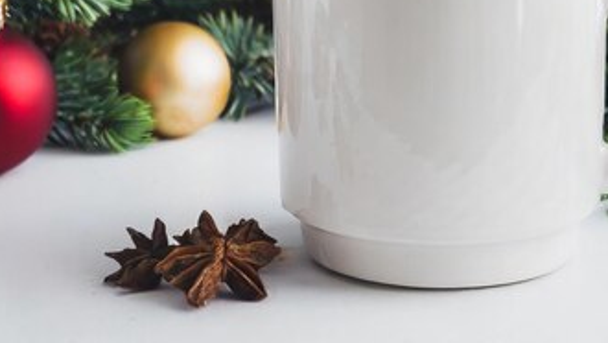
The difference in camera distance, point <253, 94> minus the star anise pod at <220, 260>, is 18.5 centimetres.
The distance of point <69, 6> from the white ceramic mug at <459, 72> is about 17.8 centimetres.
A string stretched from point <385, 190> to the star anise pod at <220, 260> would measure 4.5 centimetres.
